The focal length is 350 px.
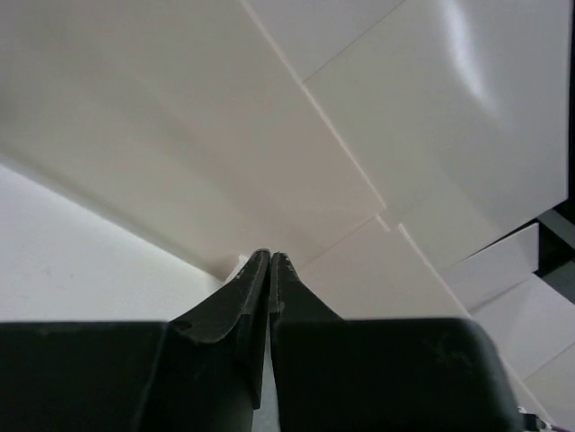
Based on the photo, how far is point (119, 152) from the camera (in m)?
0.740

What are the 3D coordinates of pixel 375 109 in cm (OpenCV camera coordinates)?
(24.2, -28.3, 88.7)

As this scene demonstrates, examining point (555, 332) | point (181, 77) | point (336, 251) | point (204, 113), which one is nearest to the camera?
point (181, 77)

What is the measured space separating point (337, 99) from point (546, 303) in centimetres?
192.3

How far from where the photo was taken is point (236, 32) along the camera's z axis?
64.8 cm

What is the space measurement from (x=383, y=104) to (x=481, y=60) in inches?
10.80

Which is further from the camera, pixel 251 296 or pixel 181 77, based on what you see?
pixel 181 77

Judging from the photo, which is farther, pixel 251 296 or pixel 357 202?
pixel 357 202

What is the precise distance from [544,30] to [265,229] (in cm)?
88.6

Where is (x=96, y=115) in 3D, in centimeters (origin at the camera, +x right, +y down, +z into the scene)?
(-35.6, -20.4, 67.2)

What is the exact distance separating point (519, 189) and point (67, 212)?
4.899 feet

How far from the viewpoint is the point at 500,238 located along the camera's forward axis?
156.5cm

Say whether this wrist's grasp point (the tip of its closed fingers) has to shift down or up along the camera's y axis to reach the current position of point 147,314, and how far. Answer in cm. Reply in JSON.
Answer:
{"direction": "down", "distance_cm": 18.2}

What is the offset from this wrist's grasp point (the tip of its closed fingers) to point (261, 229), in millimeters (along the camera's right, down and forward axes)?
(-51, 7, 884)

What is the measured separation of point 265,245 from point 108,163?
0.510 meters

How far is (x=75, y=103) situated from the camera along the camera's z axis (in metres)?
0.646

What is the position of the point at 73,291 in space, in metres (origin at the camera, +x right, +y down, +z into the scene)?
(-0.371, 0.125, 0.621)

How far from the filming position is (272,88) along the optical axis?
745mm

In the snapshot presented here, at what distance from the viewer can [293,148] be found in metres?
0.864

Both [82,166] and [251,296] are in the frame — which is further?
[82,166]

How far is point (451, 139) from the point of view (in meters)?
1.041

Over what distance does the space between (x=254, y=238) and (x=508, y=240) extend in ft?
4.221

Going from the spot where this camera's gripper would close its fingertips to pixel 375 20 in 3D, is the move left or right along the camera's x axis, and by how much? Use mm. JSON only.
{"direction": "right", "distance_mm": 203}

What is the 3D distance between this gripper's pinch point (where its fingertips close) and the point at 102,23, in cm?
61.8

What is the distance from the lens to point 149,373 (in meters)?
0.031

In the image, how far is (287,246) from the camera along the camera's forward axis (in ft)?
3.684

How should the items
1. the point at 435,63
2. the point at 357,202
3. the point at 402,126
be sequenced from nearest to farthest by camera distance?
the point at 435,63 < the point at 402,126 < the point at 357,202
